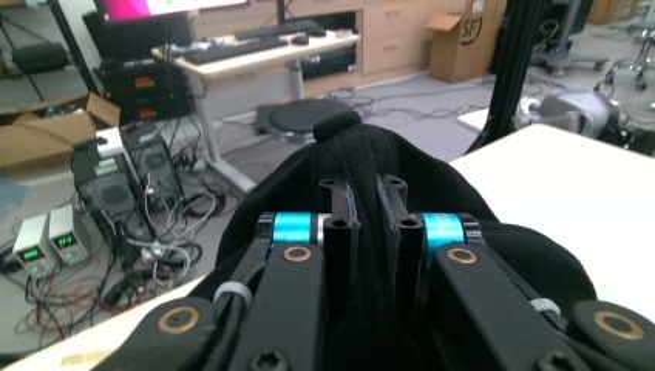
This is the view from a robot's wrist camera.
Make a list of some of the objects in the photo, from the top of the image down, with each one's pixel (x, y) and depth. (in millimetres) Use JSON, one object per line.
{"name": "black keyboard", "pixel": [309, 27], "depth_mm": 1732}
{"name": "black computer mouse", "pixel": [303, 39], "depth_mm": 1488}
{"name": "cardboard box", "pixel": [462, 44], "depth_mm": 2776}
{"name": "black keyboard", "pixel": [215, 53], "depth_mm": 1355}
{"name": "wooden drawer cabinet", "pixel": [380, 54], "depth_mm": 2903}
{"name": "white desk", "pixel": [229, 87], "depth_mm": 1753}
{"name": "black round stool", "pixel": [295, 121], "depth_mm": 1174}
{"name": "cardboard box", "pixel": [33, 141], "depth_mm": 1785}
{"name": "black computer tower", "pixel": [147, 150], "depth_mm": 1403}
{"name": "black computer tower", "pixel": [107, 187], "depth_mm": 1199}
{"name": "white desk", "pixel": [593, 198], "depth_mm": 501}
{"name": "white power supply", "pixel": [68, 235], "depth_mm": 1244}
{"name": "white power supply", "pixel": [33, 249], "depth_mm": 1188}

